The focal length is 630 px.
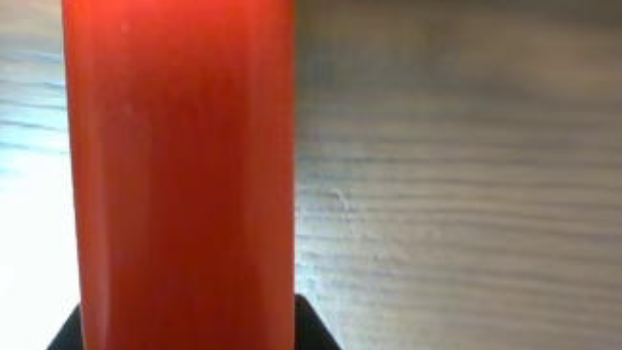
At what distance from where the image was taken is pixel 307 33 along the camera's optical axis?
14.8 cm

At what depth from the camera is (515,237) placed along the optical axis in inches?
6.64

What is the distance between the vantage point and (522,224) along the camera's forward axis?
0.168 metres

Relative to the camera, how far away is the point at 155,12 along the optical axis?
51 millimetres

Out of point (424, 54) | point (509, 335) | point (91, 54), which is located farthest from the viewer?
point (509, 335)

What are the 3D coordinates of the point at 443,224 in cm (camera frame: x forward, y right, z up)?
(16.6, 3.2, -1.2)

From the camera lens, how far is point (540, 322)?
0.176 metres

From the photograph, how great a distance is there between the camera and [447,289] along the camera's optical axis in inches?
6.73

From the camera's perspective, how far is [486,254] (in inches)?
6.67

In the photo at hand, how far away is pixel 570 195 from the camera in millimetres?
167

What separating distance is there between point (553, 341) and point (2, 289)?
145mm

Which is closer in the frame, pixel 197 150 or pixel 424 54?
pixel 197 150

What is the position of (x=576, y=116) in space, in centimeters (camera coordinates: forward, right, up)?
(16.1, 6.3, 1.5)

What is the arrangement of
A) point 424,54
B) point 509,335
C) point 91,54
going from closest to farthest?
point 91,54
point 424,54
point 509,335

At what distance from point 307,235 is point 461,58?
57 millimetres

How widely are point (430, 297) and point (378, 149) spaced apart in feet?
0.138

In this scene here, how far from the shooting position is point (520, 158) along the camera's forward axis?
0.163 meters

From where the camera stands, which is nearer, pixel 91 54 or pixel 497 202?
pixel 91 54

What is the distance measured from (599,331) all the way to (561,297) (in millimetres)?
14

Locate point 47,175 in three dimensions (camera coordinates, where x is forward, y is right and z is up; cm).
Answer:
(15.2, -6.7, -0.1)

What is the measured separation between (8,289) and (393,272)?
101mm

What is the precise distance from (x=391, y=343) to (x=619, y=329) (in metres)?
0.058

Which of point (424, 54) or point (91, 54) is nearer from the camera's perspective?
point (91, 54)
